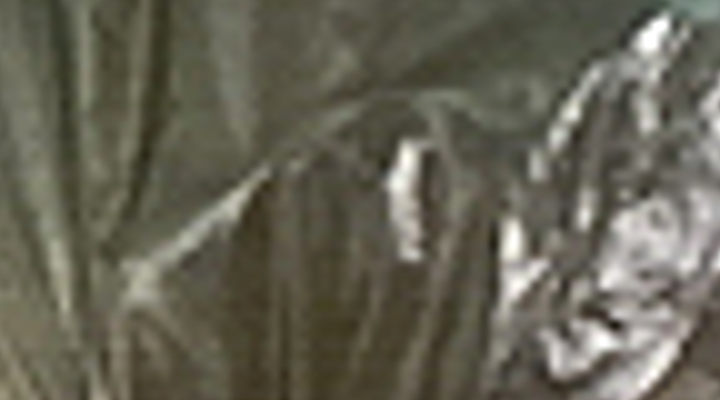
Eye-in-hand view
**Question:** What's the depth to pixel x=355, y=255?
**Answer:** About 0.133 meters.

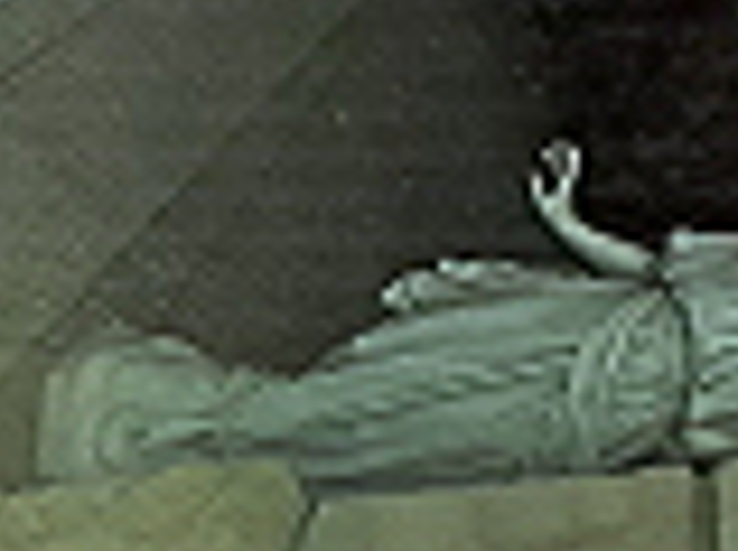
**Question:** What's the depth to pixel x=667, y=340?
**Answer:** About 1.067 meters.

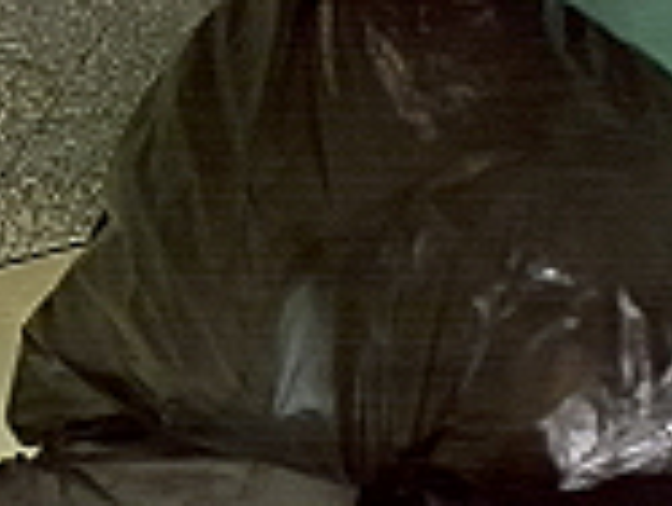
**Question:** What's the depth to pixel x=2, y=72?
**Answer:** About 0.836 meters.

